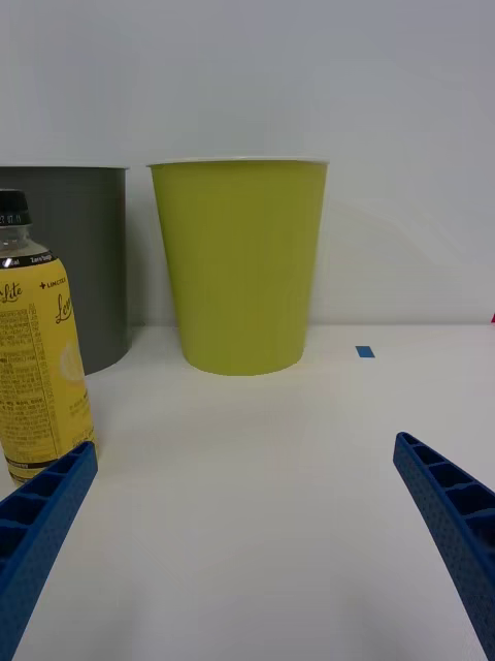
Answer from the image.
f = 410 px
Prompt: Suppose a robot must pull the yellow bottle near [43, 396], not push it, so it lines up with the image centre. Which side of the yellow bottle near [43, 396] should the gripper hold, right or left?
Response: right

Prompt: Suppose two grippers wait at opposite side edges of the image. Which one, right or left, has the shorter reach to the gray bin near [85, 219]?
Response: left

